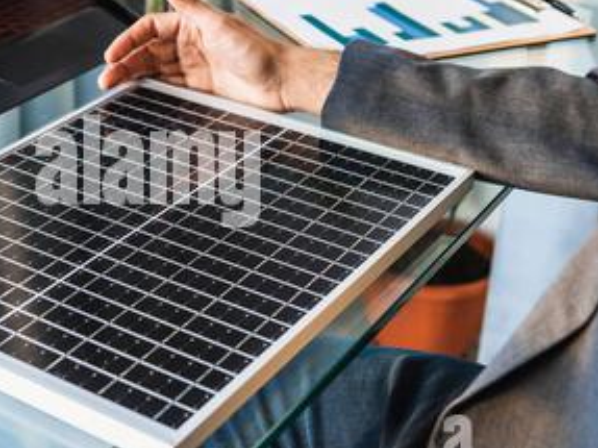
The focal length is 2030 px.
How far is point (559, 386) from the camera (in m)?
1.497
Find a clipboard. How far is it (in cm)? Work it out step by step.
Pixel: (415, 15)
Edges: (240, 3), (594, 32)
Span in pixels = √((594 - 240)² + (32 - 3)²) = 355 px
Actual span ≈ 33.4 cm
Distance = focal length × actual span / span in pixels = 2030 × 33.4 / 355 = 191.0 cm
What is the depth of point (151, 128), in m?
1.663
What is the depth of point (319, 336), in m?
1.435
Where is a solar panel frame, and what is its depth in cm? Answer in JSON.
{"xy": [84, 401], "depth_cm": 134.3}
